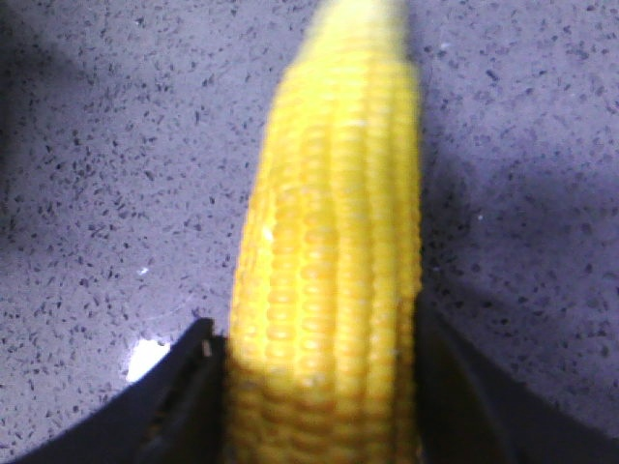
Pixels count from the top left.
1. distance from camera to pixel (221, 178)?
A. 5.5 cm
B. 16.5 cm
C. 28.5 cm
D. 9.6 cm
B
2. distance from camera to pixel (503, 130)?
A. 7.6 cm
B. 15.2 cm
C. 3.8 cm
B
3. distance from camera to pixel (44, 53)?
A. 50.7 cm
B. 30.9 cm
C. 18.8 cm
C
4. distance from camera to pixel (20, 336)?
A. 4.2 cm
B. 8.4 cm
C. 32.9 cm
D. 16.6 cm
D
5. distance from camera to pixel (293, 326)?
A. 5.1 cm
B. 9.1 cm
B
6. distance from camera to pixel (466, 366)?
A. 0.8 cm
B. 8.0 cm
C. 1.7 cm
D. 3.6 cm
B
